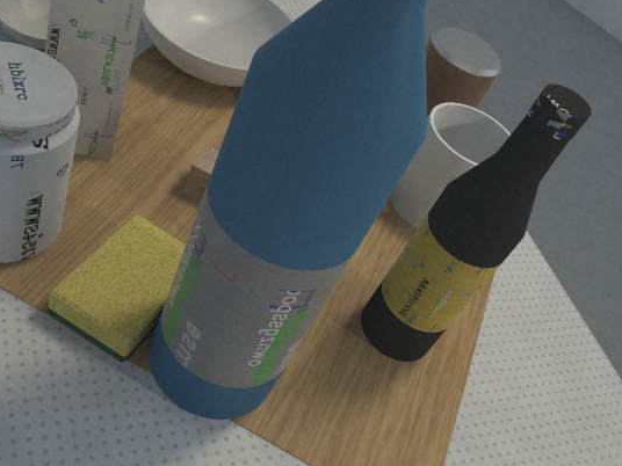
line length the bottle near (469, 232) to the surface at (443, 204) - 26 millimetres
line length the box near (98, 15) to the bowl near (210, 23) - 281 millimetres
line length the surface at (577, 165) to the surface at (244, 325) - 2612 millimetres
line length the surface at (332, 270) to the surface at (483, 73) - 378 millimetres
